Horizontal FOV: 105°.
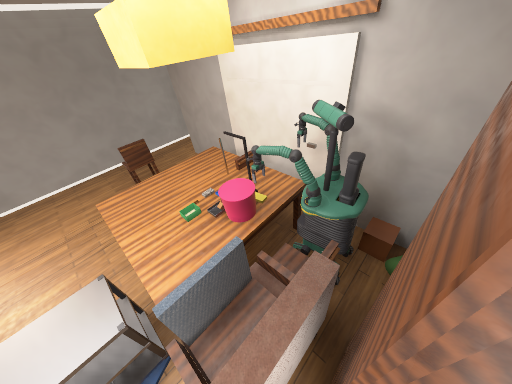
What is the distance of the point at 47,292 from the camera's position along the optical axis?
2249 millimetres

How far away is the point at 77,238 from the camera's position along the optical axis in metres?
2.874

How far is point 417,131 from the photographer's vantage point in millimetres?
1564

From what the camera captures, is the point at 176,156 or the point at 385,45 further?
the point at 176,156

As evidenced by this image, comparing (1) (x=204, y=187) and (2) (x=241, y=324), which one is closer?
(2) (x=241, y=324)

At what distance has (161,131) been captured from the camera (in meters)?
5.099

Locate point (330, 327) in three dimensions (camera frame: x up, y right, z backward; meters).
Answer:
(-1.165, 0.641, -1.688)

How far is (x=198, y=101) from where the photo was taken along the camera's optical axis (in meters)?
3.472

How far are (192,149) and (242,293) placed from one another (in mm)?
4141

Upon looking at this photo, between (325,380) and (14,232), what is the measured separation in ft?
15.580

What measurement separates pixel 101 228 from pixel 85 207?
0.848 metres

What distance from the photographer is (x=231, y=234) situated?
1.681 m

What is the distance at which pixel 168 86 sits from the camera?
4831 millimetres

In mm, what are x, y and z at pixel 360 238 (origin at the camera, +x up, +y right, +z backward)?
(-554, 1245, -2339)

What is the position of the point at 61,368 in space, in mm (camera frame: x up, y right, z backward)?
(-960, -1058, -1068)

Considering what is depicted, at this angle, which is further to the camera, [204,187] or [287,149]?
[204,187]

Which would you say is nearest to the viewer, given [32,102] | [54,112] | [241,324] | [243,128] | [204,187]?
[241,324]

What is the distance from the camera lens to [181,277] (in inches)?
56.00

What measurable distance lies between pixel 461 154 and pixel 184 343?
233.1cm

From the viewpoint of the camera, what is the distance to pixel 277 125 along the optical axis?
2.455 m

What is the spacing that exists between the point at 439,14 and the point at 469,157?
4.501 feet

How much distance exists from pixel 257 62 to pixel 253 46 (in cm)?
15.1

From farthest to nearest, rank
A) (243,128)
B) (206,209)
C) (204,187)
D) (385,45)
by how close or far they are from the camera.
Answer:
(243,128) > (204,187) > (206,209) > (385,45)
